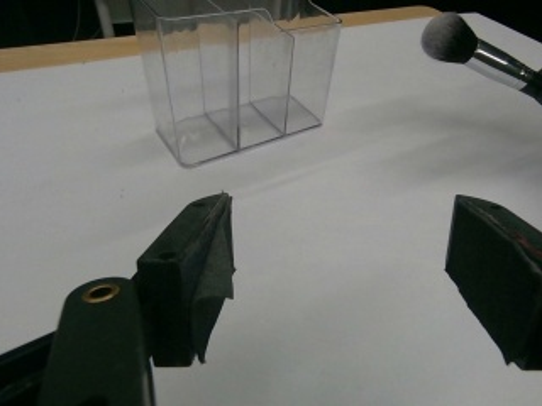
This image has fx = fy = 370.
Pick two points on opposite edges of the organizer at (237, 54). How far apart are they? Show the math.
Actual size ≈ 13.0 cm
Opposite edges: (148, 82), (329, 82)
Size in the image = 329 - 148 = 181 px
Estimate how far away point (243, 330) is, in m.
0.181
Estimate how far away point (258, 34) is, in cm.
22.2
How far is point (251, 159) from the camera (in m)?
0.275
